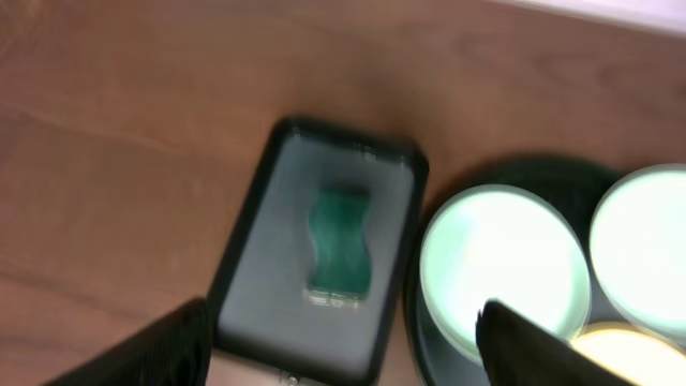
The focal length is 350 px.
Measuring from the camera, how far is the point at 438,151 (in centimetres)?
44.2

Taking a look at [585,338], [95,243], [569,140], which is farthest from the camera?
[569,140]

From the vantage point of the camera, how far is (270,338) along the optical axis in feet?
1.238

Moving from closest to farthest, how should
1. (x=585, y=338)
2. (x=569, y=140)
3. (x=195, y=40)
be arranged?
(x=585, y=338)
(x=569, y=140)
(x=195, y=40)

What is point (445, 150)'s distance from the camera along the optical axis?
44.2 centimetres

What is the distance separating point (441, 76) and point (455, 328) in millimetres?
320

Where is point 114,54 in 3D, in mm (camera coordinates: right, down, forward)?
(-320, -193, 478)

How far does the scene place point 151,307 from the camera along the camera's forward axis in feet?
1.269

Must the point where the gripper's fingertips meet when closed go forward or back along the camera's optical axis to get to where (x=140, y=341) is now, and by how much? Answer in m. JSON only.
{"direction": "back", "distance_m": 0.028}

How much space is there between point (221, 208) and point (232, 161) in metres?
0.061

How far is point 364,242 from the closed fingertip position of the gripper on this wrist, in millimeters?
314

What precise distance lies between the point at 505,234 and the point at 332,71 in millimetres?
303

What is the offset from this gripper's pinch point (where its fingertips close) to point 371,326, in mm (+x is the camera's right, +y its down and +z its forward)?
(30, 113, 287)

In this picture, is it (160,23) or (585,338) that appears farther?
(160,23)

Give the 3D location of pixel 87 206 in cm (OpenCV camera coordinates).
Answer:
(-31.2, 1.6, 41.8)

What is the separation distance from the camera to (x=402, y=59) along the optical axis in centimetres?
47.9

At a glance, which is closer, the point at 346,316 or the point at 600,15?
the point at 346,316

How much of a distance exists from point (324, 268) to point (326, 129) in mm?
176

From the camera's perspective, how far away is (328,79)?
46.9 cm

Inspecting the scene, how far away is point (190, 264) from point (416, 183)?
282 mm

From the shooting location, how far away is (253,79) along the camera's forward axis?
18.44 inches

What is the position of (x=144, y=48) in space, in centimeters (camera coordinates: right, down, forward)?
(-28.0, -20.1, 48.1)

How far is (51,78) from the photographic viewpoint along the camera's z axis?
1.530 feet

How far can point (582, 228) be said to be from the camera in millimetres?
411

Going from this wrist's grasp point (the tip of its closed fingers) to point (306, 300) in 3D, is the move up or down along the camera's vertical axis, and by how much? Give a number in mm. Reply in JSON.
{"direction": "down", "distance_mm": 86}

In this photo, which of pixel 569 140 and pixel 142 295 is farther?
pixel 569 140

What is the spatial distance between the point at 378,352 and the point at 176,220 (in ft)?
0.911
